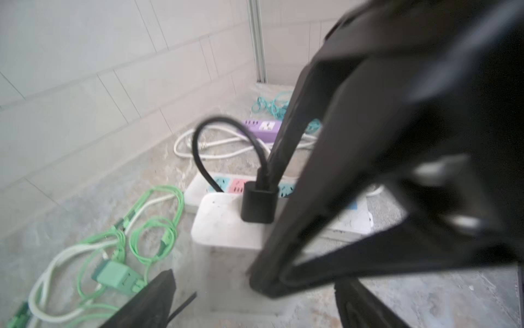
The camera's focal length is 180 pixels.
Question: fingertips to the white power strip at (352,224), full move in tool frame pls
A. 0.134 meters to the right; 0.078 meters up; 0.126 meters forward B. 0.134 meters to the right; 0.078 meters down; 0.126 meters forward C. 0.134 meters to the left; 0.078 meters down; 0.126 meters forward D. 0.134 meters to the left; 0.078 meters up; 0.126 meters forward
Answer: B

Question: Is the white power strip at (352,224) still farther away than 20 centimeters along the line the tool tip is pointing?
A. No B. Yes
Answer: A

